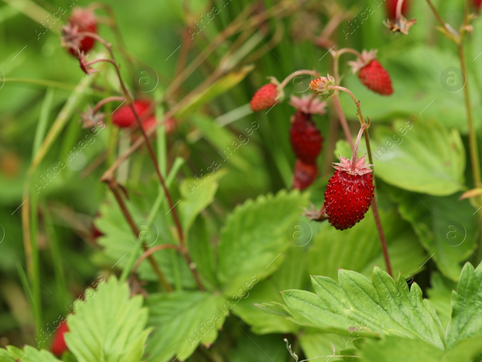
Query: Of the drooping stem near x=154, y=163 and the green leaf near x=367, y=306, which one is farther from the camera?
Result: The drooping stem
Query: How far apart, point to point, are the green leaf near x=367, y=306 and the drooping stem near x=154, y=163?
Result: 58 mm
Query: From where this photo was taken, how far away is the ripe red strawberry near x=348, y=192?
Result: 130 mm
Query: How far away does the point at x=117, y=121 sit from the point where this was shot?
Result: 188 mm
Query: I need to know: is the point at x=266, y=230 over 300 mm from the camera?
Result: No
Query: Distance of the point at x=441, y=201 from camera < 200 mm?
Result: Yes
